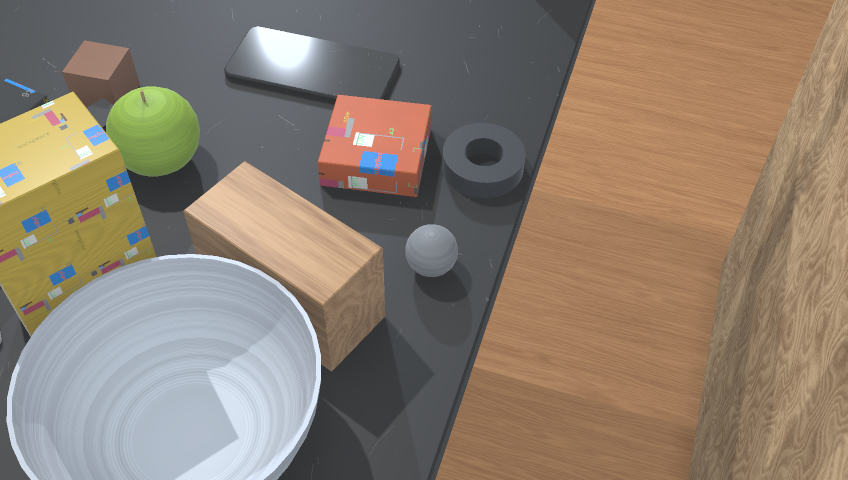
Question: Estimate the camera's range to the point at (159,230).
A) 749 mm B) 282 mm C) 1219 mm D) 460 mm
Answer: A

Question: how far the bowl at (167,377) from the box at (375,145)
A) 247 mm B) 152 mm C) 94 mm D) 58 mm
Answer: A

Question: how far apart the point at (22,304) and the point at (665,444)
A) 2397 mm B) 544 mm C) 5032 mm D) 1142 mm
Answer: D

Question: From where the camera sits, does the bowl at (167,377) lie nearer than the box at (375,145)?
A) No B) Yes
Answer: B

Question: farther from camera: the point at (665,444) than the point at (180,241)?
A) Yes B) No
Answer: A

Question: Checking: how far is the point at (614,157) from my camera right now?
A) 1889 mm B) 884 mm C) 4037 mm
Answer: A

